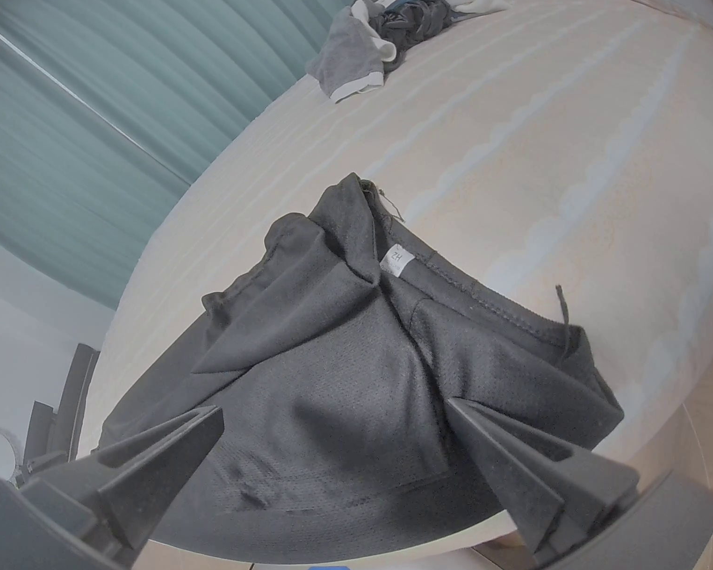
I want the one farther from the camera, the surface at (435, 189) or the surface at (284, 98).
The surface at (284, 98) is further away.
Checking: how far is the surface at (313, 422) from the surface at (153, 293)? (Unit: centimeters) Roughly is fine.
They're about 57 centimetres apart.
The surface at (313, 422) — depth? (Unit: centimeters) Roughly is fine.
The depth is 11 centimetres.
What's the camera's distance to the surface at (396, 128)? (Unit: centimeters) Roughly is fine.
Roughly 23 centimetres from the viewpoint.
